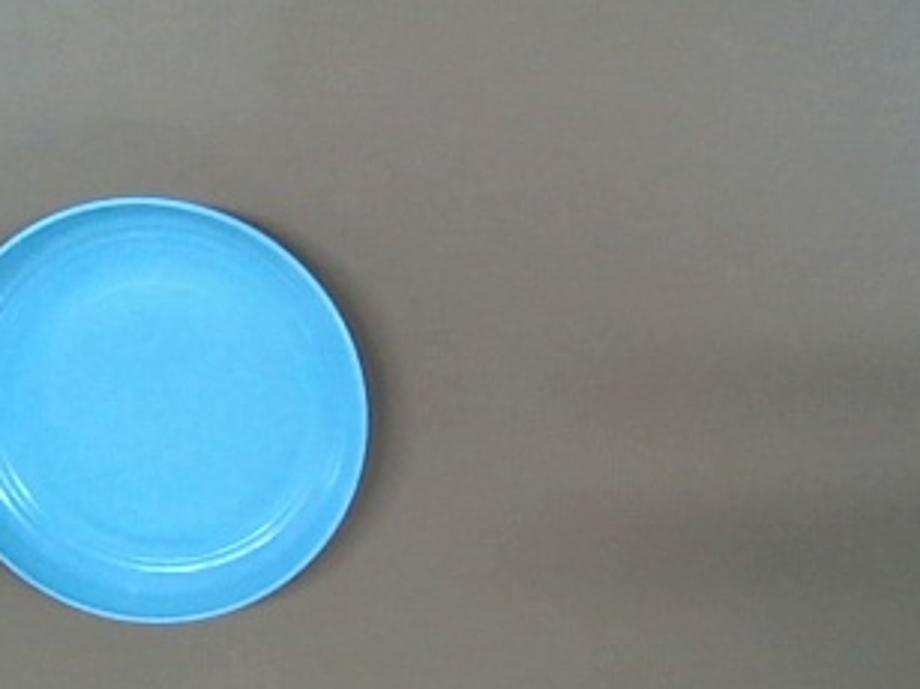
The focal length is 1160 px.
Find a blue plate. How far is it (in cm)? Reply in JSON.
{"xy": [148, 378], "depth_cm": 54.0}
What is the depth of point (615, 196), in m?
0.53
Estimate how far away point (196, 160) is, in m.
0.53
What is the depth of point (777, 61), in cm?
51.4
